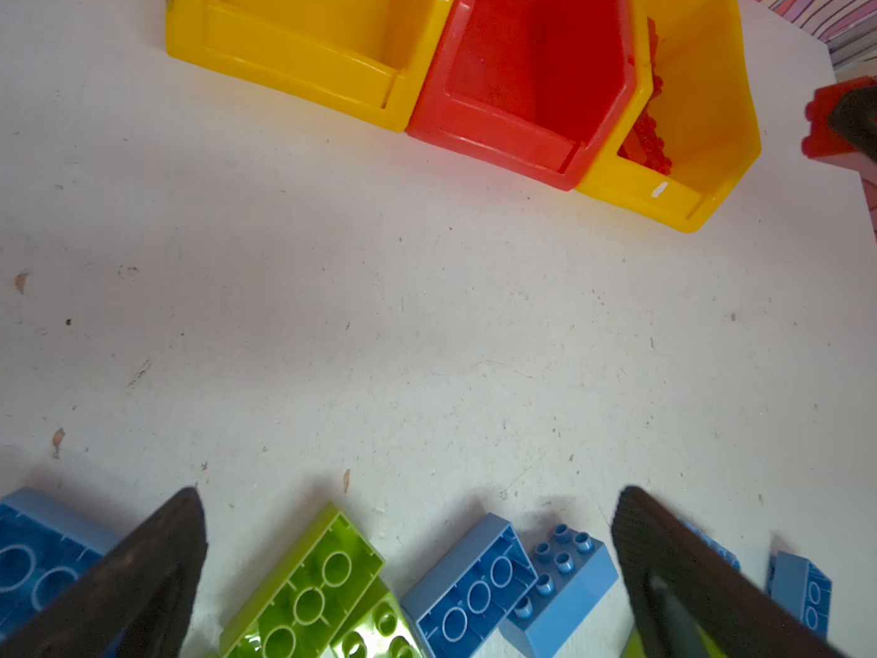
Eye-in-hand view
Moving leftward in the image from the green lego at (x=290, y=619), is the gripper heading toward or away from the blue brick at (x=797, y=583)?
Away from
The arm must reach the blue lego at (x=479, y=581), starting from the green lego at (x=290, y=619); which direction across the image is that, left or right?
Right
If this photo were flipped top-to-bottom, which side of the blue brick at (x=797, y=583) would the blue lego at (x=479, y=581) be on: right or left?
Left
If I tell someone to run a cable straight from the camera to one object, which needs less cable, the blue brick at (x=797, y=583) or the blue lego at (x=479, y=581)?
The blue lego
